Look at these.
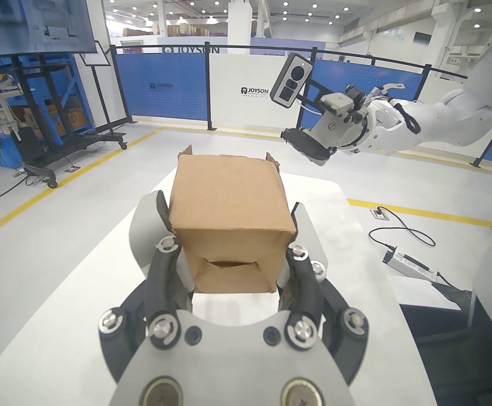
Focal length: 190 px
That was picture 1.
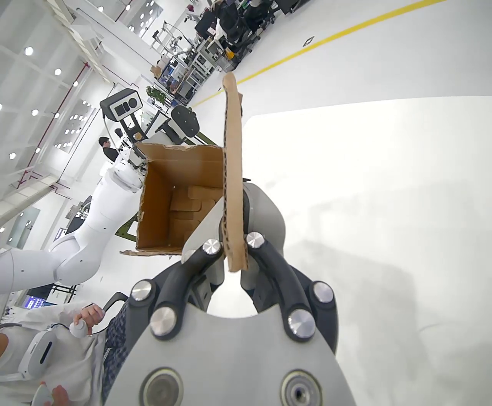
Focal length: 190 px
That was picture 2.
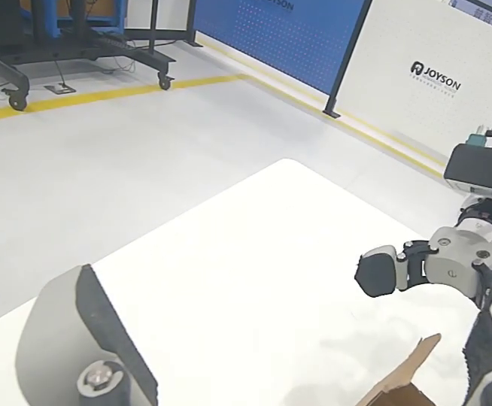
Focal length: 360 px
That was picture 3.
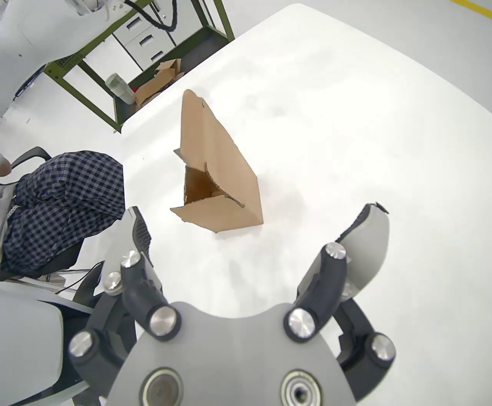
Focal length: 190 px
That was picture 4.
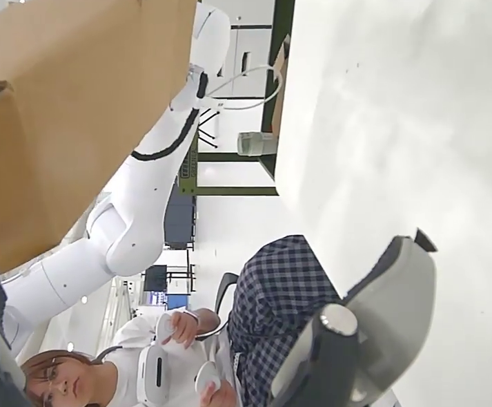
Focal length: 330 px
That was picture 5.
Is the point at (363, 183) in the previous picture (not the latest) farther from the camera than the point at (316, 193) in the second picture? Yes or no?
no
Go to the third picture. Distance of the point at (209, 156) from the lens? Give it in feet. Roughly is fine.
7
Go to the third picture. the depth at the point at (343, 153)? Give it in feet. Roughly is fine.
9
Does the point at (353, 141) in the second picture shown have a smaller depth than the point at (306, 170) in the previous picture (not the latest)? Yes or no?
no
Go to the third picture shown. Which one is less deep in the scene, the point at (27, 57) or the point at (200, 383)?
point at (200, 383)
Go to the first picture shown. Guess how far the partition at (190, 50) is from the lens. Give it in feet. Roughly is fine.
9
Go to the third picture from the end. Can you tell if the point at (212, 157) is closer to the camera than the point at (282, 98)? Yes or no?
yes
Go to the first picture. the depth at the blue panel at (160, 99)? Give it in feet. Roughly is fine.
10
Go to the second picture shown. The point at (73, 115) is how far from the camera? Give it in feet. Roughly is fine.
17
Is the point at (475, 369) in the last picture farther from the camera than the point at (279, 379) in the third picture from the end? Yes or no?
no
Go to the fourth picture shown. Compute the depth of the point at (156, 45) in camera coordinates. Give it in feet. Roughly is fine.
4
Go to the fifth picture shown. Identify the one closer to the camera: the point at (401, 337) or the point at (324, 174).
point at (401, 337)
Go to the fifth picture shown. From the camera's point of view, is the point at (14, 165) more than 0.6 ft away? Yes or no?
no
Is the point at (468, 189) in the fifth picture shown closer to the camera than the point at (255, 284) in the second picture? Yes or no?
no
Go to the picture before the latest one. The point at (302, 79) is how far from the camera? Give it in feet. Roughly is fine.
1
